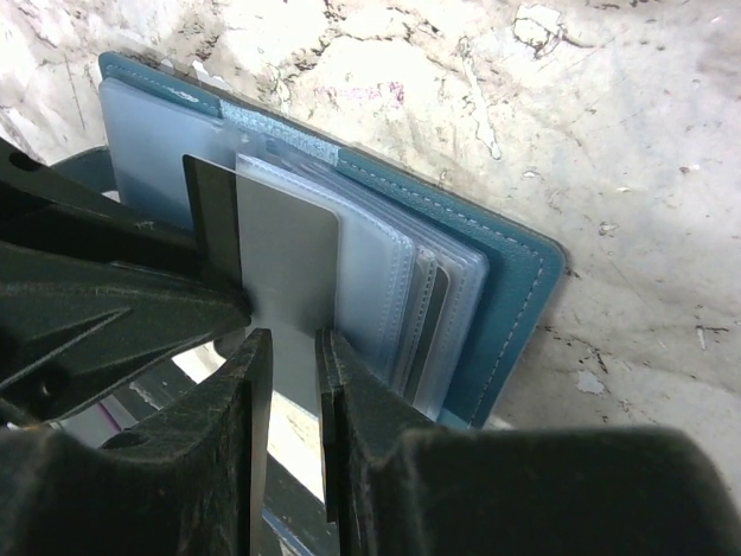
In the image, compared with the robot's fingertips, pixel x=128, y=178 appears higher.
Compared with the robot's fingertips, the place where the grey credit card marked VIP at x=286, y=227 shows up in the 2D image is higher.
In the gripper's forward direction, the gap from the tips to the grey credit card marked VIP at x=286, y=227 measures 0.7 inches.
